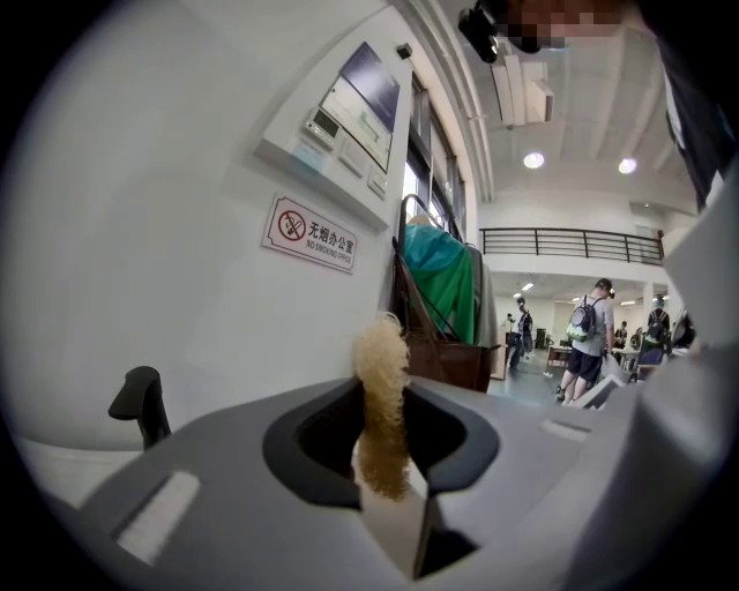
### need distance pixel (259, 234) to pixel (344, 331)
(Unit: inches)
12.5 in.

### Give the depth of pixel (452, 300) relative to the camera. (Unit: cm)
63.8 cm.

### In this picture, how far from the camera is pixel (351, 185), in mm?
394 mm.

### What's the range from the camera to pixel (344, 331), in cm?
47.3 cm.

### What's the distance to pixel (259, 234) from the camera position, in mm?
281 mm.

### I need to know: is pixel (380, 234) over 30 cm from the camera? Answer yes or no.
Yes.

